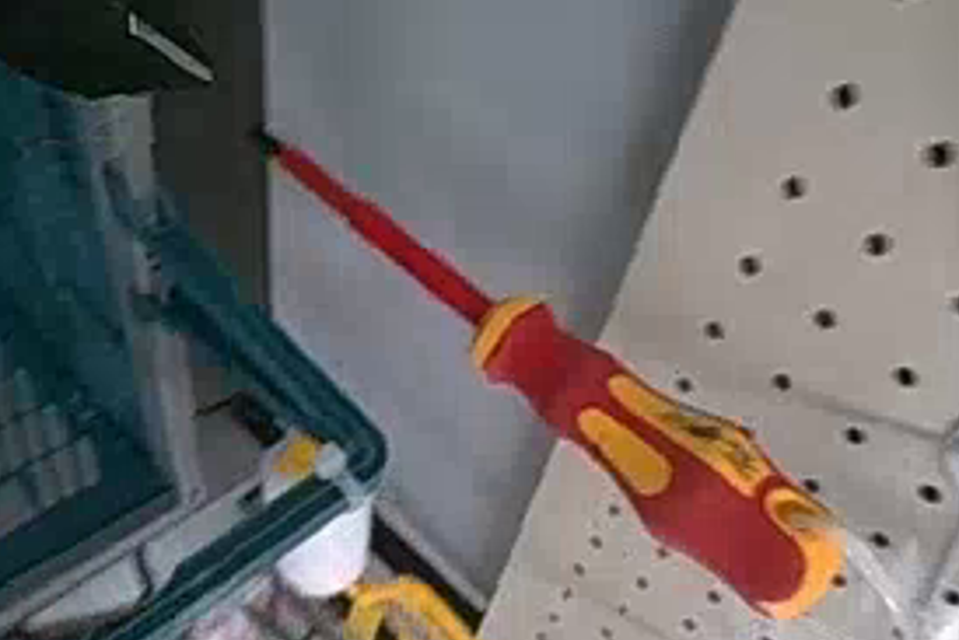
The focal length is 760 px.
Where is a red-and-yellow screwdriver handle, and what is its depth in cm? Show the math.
Location: (722, 508)
Edges: (512, 303), (818, 595)
Span in the image = √((818 - 512)² + (595 - 303)²) = 423 px
True span ≈ 9.5 cm
Distance from the camera = focal length × true span / span in the image = 760 × 9.5 / 423 = 17.1 cm
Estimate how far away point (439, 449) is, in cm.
48.0
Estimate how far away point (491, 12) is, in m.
0.293
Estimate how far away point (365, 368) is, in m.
0.492
